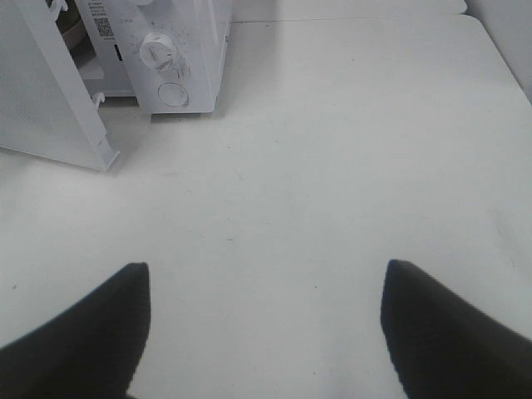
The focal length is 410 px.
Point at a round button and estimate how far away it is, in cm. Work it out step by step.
Pixel: (172, 95)
Edge pixels: (159, 95), (187, 95)
Size in the image = 187 - 159 = 28 px
Actual size ≈ 3.4 cm
Distance = focal length × actual size / size in the image = 410 × 3.4 / 28 = 49.8 cm
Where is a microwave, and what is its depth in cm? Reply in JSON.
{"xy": [131, 41], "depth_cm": 44.6}
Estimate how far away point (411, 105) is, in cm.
53.4
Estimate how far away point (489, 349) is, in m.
0.07
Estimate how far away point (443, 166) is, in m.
0.47
